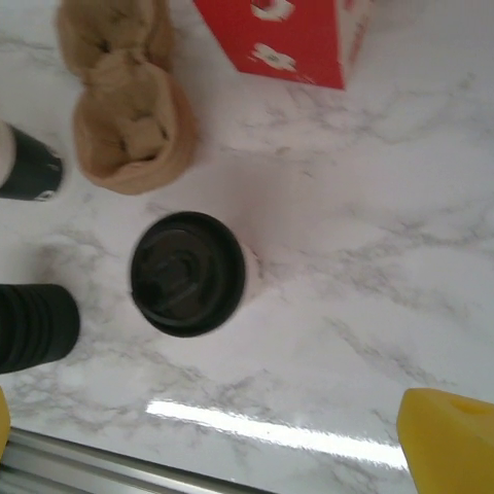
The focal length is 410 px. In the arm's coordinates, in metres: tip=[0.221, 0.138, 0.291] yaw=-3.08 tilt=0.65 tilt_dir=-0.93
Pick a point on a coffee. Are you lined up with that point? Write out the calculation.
Coffee: at (188, 273)
Where the gripper would land if lowered straight down: (329, 323)
Error right in the picture ≈ -0.076 m
Error up in the picture ≈ 0.040 m
Picture right, in the arm's axes = (cos(yaw), sin(yaw)) = (cos(-3.08), sin(-3.08)) = (-0.998, -0.062)
Picture up, in the arm's axes = (-sin(yaw), cos(yaw)) = (0.062, -0.998)
Move = error right * picture right + error up * picture up = -0.076 * (-0.998, -0.062) + 0.040 * (0.062, -0.998) = (0.078, -0.035) m
Goal = tip + move = (0.221, 0.138) + (0.078, -0.035) = (0.299, 0.103) m
Length of the move = sqrt(0.078^2 + (-0.035)^2) = 0.085 m
Lined up (within 0.02 m)? 0.085 >= 0.02, so no
